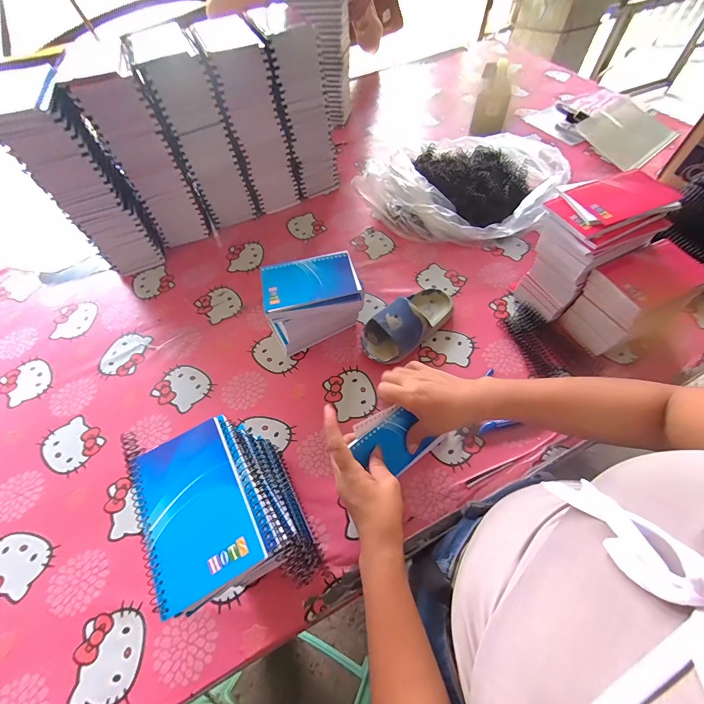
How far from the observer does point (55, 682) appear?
13.76 inches

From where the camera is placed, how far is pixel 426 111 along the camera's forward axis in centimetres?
101.9

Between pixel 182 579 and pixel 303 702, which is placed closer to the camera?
pixel 182 579

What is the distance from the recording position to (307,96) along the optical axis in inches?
24.15

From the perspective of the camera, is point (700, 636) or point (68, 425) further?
point (68, 425)

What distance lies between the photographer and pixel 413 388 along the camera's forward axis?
1.282ft

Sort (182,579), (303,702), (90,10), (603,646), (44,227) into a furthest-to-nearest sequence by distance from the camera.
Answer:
(90,10)
(303,702)
(44,227)
(182,579)
(603,646)

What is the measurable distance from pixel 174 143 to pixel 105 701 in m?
0.746

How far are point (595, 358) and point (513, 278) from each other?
193 mm

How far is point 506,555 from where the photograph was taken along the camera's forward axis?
0.287m

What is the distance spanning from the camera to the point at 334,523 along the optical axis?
41.7cm

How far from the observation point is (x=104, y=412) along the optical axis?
51.0 centimetres

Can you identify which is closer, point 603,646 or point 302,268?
point 603,646

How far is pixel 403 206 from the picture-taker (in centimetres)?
65.3

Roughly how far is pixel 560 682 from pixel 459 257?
602 mm

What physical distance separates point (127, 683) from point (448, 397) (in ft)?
1.484

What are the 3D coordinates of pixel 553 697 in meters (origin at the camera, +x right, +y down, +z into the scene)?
(0.098, 0.169, 0.163)

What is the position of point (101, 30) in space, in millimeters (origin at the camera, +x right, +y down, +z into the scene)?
(-874, -1122, 1166)

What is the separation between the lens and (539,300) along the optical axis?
546 millimetres

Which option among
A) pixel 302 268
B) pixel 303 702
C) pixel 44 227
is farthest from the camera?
pixel 303 702

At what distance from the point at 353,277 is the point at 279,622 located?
423 mm

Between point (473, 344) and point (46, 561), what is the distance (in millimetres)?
646

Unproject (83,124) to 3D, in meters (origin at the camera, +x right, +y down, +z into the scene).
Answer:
(-0.390, -0.330, 0.486)
